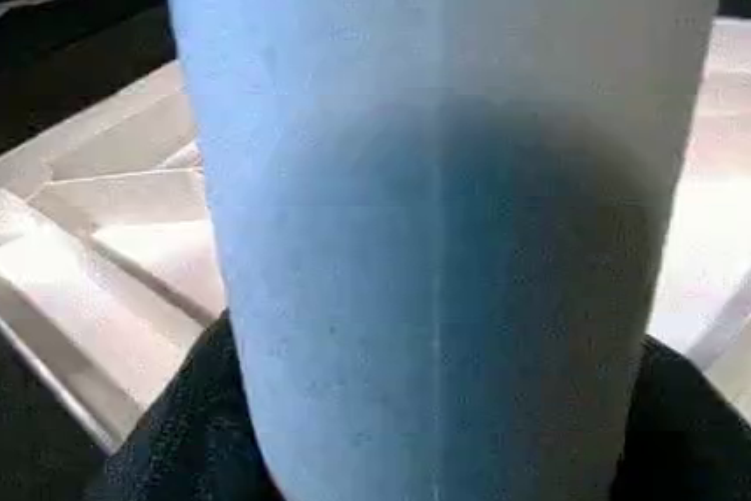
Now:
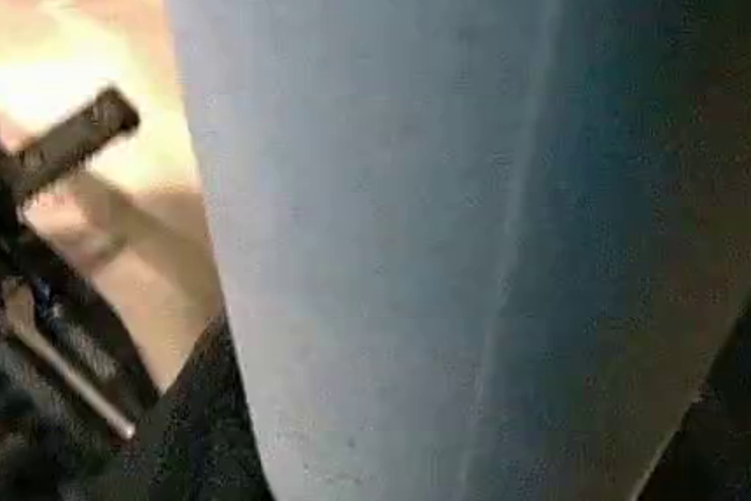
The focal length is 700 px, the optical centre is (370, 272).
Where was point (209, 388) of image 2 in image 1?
on the gripper
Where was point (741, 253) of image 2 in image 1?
on the gripper
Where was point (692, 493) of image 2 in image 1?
on the gripper
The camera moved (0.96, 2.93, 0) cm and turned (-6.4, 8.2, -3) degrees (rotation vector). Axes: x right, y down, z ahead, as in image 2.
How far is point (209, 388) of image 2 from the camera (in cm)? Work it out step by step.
Match in image 1: it moves with the camera, so can't triangulate
Depth by eye ≈ 8.2 cm
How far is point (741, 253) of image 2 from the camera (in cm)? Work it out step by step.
Match in image 1: it moves with the camera, so can't triangulate
Depth by eye ≈ 5.0 cm
